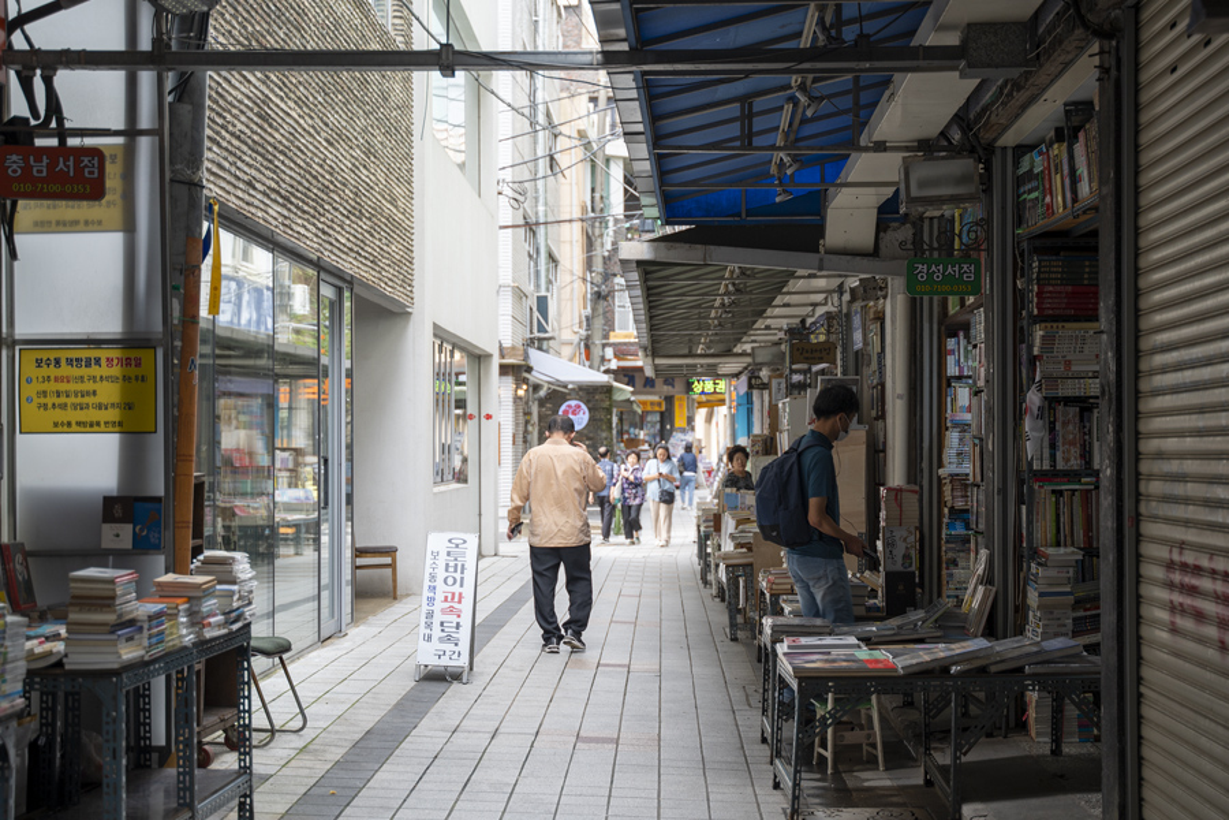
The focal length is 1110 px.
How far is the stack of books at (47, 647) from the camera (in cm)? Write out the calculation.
Edge pixels: (44, 622), (44, 667)
Real size ≈ 16.5 cm
Size in the image = 667 - 622 = 45 px
Depth = focal length * real size / size in the image = 1110 * 16.5 / 45 = 407.0 cm
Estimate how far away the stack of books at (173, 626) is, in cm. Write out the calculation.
Edge pixels: (158, 596), (174, 649)
Real size ≈ 22.4 cm
Size in the image = sqrt((174 - 158)^2 + (649 - 596)^2) = 55 px
Depth = focal length * real size / size in the image = 1110 * 22.4 / 55 = 452.1 cm
